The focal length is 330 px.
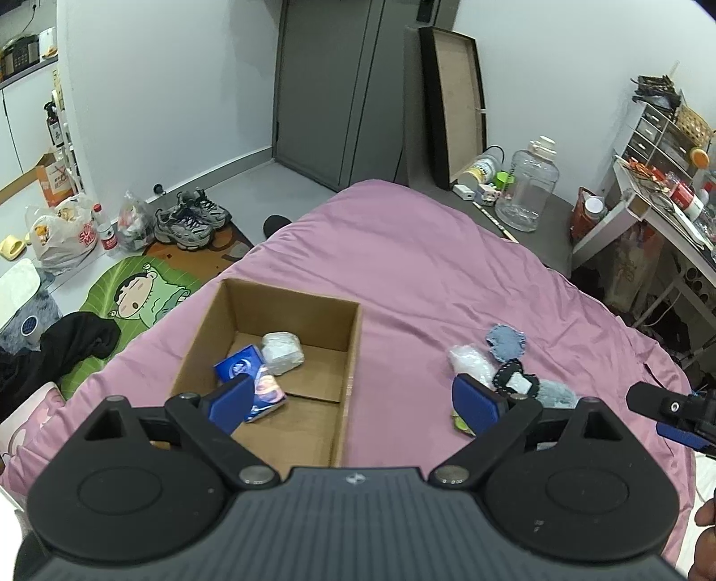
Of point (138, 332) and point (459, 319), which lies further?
point (138, 332)

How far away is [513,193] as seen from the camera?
0.673 m

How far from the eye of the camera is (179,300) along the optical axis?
3.111 ft

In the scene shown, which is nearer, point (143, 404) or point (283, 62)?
point (143, 404)

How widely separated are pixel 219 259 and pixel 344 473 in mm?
1137

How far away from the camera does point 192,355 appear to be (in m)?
0.278

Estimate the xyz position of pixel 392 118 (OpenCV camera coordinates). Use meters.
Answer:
(0.136, -0.667, 1.107)

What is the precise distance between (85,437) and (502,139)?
114.6cm

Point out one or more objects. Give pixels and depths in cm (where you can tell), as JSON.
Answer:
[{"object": "cluttered desk", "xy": [627, 210], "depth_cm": 43.1}, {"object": "clear plastic jug", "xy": [528, 188]}, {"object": "bed", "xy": [403, 250], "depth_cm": 52.7}, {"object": "cartoon mat", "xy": [139, 300], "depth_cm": 92.0}, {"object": "leaning shallow box", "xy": [461, 98], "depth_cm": 78.3}]

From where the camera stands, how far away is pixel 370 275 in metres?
0.489

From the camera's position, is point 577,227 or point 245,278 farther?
point 577,227

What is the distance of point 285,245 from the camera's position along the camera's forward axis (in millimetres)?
502

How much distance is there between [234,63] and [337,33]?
440 mm

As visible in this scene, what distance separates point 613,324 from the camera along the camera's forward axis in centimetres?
47.5

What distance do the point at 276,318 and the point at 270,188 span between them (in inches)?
47.56

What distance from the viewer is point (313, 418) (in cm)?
34.0

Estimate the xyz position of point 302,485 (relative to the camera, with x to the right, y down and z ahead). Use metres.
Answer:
(-0.010, 0.036, 0.056)

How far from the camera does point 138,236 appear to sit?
100.3 centimetres
